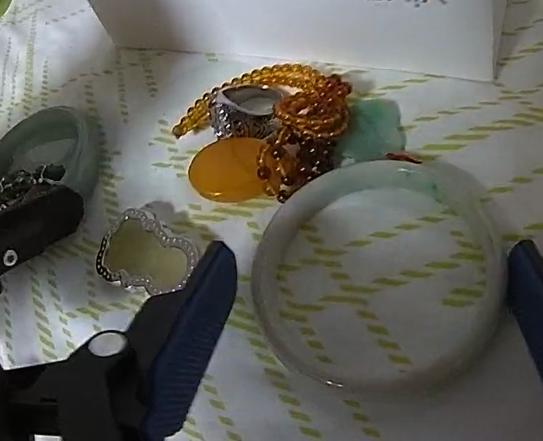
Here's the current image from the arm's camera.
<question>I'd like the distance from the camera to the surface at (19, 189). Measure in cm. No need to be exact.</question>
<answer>19 centimetres.</answer>
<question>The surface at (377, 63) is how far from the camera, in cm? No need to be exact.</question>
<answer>The camera is 16 centimetres from the surface at (377, 63).</answer>
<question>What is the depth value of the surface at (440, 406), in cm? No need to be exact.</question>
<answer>11 centimetres, roughly.</answer>
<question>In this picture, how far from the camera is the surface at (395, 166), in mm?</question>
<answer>I'd estimate 135 millimetres.</answer>
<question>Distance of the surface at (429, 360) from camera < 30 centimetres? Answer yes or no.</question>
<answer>yes</answer>
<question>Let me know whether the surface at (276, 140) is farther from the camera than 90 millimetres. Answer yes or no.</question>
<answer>yes</answer>
